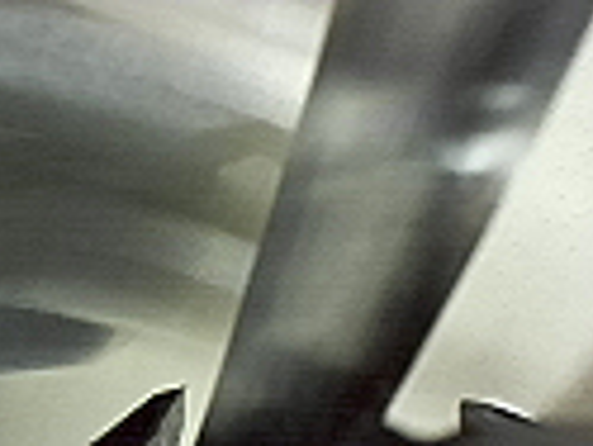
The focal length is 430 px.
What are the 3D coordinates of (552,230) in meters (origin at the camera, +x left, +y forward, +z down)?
(-0.404, 0.724, 0.011)

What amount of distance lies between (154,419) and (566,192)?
766 millimetres

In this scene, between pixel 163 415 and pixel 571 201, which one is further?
pixel 571 201

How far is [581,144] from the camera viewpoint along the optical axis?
0.686 meters

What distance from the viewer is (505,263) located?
757mm

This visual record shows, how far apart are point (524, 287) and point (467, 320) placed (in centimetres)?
10.9

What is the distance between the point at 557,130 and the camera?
2.271ft

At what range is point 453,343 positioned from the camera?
817 millimetres

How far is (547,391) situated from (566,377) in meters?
0.040

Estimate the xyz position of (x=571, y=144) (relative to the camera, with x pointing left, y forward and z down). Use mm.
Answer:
(-412, 690, -119)

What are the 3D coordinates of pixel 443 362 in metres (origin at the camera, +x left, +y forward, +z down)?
(-0.272, 0.830, 0.262)

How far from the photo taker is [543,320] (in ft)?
2.476

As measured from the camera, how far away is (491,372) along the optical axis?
2.632ft

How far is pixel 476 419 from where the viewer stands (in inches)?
3.57

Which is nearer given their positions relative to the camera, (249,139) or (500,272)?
(249,139)

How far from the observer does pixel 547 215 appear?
28.40 inches

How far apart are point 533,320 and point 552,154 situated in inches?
10.87

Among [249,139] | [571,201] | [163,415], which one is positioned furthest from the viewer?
[571,201]

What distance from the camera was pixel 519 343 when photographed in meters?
0.776

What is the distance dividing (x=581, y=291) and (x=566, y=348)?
101 millimetres

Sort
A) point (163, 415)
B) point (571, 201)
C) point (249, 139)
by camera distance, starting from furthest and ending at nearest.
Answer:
point (571, 201) → point (249, 139) → point (163, 415)

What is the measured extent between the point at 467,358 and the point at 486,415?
0.796 metres
